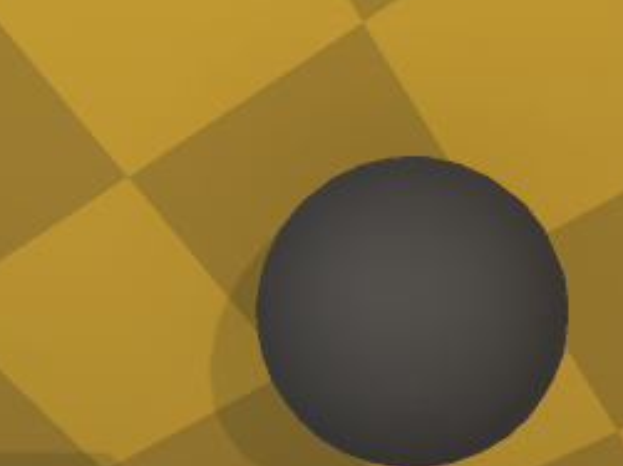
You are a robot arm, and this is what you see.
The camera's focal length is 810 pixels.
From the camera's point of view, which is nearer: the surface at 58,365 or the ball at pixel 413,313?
The ball at pixel 413,313.
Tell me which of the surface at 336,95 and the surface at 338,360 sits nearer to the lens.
The surface at 338,360.
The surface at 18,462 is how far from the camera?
208 mm.
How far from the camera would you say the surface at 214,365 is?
191 mm.
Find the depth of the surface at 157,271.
181 mm.
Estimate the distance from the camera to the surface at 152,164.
170 mm.
